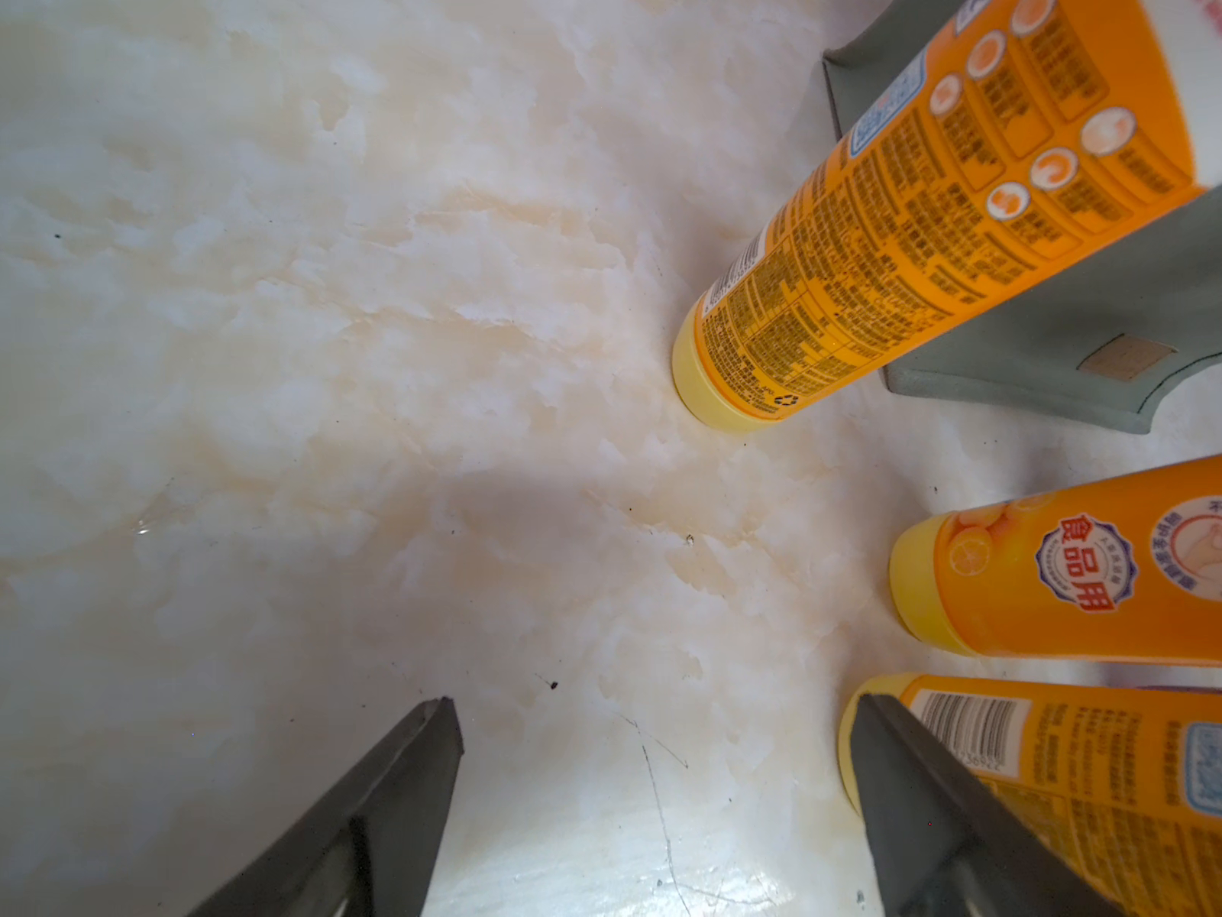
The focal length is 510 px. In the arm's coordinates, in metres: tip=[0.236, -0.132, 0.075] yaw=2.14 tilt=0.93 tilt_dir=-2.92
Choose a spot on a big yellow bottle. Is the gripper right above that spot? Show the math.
Big yellow bottle: pixel (1204, 800)
Where the gripper would land: (562, 705)
Gap right in the picture ~ 0.099 m
Gap up in the picture ~ -0.012 m
Picture right, in the arm's axes = (cos(yaw), sin(yaw)) = (cos(2.14), sin(2.14)) = (-0.539, 0.842)
Picture up, in the arm's axes = (-sin(yaw), cos(yaw)) = (-0.842, -0.539)
Move = gap right * picture right + gap up * picture up = 0.099 * (-0.539, 0.842) + (-0.012) * (-0.842, -0.539) = (-0.043, 0.090) m
Target = tip + move = (0.236, -0.132) + (-0.043, 0.090) = (0.193, -0.042) m
Distance to move = sqrt((-0.043)**2 + 0.090**2) = 0.100 m
Lined up (within 0.02 m)? 0.100 >= 0.02, so no
